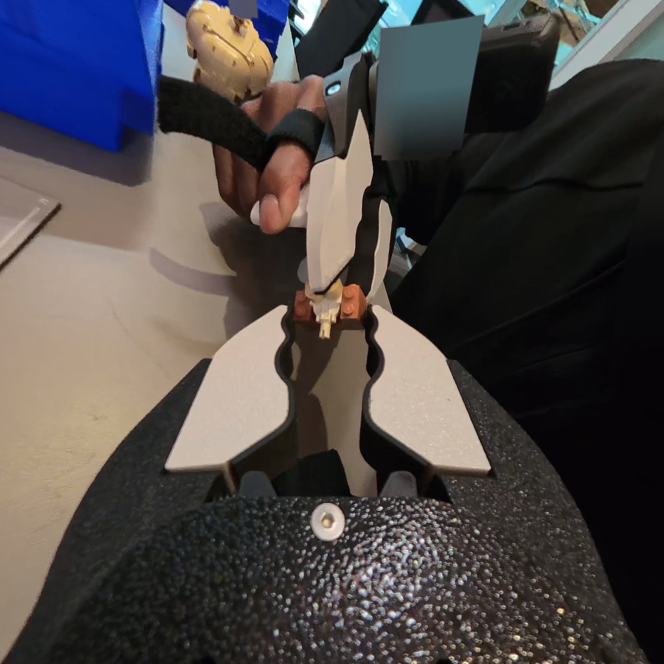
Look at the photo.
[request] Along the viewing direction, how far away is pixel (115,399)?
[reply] Pixel (115,399) sits about 0.131 metres away.
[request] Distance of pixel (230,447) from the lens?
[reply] The camera is 0.065 metres from pixel (230,447).
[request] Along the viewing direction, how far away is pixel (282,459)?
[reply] I'd say 0.073 metres.
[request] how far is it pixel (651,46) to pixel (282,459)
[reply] approx 3.061 metres
